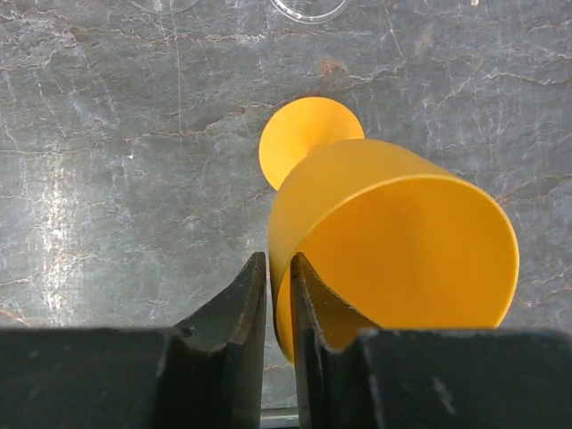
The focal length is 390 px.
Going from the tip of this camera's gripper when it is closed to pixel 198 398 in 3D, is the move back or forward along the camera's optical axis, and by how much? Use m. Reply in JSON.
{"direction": "back", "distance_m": 0.101}

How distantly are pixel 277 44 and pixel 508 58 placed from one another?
0.184 m

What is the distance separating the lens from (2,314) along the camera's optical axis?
0.841ft

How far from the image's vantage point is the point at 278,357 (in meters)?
0.301

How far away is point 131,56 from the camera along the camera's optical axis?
0.249m

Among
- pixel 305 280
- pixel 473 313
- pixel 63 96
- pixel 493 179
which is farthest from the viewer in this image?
pixel 493 179

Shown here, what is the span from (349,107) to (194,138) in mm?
113

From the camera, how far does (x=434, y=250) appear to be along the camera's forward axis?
0.176m

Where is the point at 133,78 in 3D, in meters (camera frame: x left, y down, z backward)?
(0.100, -0.089, -0.251)

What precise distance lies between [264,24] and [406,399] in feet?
0.899

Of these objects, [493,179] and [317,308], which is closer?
[317,308]

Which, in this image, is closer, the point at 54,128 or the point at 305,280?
the point at 305,280

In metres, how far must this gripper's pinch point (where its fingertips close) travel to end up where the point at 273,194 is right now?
0.136

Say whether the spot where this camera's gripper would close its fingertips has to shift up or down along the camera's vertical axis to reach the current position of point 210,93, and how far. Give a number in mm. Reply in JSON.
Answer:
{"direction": "up", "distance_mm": 100}

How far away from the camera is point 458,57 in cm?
29.5

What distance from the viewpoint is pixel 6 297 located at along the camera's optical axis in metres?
0.255

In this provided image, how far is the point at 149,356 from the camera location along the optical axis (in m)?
0.033

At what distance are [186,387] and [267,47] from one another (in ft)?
0.853

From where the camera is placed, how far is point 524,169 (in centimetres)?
32.1

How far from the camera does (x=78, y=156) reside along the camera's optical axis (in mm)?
252

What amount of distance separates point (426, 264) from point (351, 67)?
16.5cm

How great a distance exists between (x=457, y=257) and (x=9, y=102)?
273mm

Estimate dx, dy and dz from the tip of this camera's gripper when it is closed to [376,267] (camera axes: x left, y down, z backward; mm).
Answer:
(-48, 9, -40)

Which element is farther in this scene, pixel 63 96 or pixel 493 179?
pixel 493 179

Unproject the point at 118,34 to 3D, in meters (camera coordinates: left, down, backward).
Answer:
(0.108, -0.116, -0.246)

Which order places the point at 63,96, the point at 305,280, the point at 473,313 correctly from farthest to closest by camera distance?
the point at 63,96
the point at 473,313
the point at 305,280

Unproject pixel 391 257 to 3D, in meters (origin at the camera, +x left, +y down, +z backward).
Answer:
(-0.051, 0.021, -0.188)
